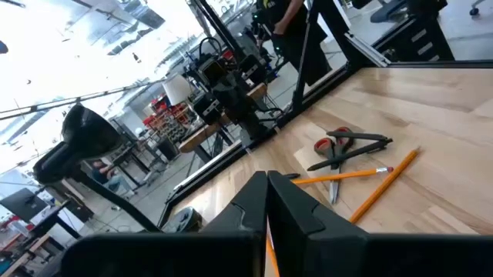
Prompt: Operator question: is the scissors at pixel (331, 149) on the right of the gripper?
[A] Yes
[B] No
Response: [A]

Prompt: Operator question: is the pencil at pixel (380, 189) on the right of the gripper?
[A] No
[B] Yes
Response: [B]

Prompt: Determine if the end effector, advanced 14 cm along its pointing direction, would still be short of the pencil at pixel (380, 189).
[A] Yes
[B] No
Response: [A]

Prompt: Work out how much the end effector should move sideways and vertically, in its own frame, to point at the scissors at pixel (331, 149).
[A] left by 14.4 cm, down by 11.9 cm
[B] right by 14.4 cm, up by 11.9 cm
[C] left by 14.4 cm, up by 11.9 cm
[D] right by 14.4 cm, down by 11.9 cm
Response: [D]

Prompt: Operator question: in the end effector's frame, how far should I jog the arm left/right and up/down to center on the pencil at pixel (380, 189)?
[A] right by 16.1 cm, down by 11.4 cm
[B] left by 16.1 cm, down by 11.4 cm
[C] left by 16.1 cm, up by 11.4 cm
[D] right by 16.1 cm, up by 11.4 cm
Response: [A]

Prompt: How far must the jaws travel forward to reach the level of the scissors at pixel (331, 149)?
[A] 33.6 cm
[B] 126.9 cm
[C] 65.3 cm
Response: [A]

